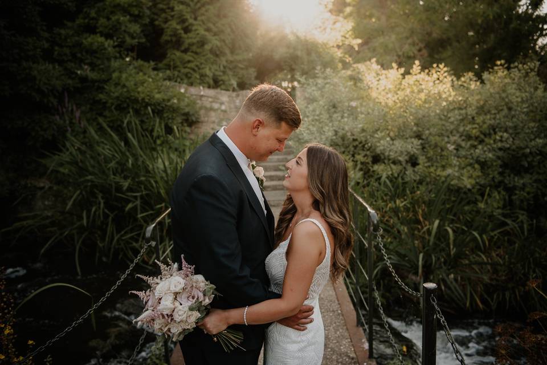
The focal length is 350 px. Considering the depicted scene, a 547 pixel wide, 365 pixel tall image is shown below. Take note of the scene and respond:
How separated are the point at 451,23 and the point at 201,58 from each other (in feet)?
27.9

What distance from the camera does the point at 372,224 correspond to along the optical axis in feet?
8.40

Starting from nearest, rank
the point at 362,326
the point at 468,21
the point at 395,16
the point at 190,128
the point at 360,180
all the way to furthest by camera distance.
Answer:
the point at 362,326
the point at 360,180
the point at 190,128
the point at 468,21
the point at 395,16

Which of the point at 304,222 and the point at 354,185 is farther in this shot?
the point at 354,185

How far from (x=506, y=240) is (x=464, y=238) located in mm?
1282

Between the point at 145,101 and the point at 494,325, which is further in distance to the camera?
the point at 145,101

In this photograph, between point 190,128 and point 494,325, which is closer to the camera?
point 494,325

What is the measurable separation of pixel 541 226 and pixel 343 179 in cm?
546

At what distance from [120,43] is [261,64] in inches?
243

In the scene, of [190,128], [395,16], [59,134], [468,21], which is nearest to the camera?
[59,134]

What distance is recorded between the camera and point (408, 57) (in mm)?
13773

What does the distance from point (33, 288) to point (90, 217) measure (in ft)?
4.09

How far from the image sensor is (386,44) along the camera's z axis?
13.4 m

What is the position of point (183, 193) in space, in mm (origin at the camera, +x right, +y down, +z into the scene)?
(-406, 47, 1586)

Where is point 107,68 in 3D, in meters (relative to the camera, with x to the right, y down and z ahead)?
(-3.78, -2.58, 8.02)

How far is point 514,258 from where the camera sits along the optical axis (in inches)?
185

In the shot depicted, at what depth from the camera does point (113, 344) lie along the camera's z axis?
14.0 feet

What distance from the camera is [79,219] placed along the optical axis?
562cm

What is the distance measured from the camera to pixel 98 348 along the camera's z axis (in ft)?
13.7

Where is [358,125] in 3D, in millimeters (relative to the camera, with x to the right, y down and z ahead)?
(1606, -1069, 6648)

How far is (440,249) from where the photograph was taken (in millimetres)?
4695

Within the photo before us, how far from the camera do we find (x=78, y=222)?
539 cm

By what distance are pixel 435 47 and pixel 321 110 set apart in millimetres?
8350
